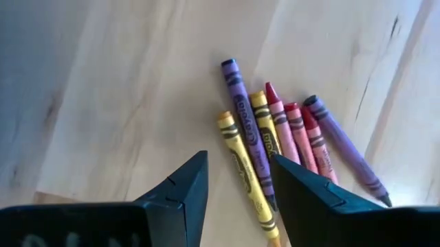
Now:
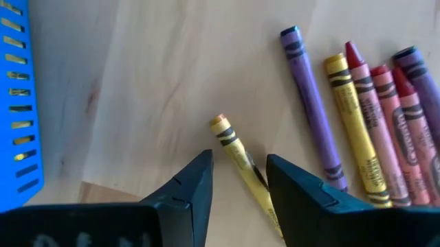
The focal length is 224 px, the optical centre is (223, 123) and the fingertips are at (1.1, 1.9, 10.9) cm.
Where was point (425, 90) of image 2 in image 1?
[328, 129]
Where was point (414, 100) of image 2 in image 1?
[317, 132]
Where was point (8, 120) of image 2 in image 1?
out of view
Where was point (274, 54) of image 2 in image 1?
[216, 80]
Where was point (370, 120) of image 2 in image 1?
[284, 146]
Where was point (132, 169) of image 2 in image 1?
[91, 179]
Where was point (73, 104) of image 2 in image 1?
[31, 115]
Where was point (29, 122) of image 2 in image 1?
out of view
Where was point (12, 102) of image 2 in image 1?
out of view
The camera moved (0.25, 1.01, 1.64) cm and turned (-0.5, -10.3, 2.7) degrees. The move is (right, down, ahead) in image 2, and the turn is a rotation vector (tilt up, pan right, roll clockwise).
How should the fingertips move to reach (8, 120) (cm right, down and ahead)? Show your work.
Same point in image 1: out of view, so can't triangulate
Estimated depth ≈ 8.9 cm
Right of the camera = (x − centre x) × depth / focal length = (8 − 223) × 8.9 / 224 = -8.5 cm
Down from the camera = (y − centre y) × depth / focal length = (120 − 123) × 8.9 / 224 = -0.1 cm
From the fingertips = (right, down, depth) − fingertips = (-8.5, -0.1, 8.9) − (1.1, 1.9, 10.9) = (-9.6, -2.0, -2.0) cm
Would closing now pinch that exact spot? no
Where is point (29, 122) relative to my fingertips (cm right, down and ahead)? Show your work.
Same point in image 1: out of view, so can't triangulate
Estimated depth ≈ 10.3 cm
Right of the camera = (x − centre x) × depth / focal length = (29 − 223) × 10.3 / 224 = -8.9 cm
Down from the camera = (y − centre y) × depth / focal length = (122 − 123) × 10.3 / 224 = 0.0 cm
From the fingertips = (right, down, depth) − fingertips = (-8.9, 0.0, 10.3) − (1.1, 1.9, 10.9) = (-10.0, -1.9, -0.6) cm
Would closing now pinch that exact spot? no
